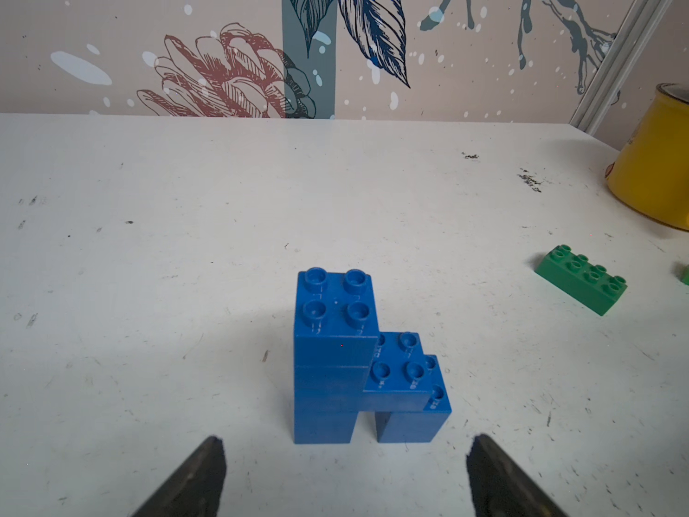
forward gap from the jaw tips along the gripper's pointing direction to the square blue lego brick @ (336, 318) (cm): 4
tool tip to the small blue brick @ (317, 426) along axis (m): 0.05
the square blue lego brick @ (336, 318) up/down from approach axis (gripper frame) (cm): up: 2
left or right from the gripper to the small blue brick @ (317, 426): left
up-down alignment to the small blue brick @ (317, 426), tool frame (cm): down: 5
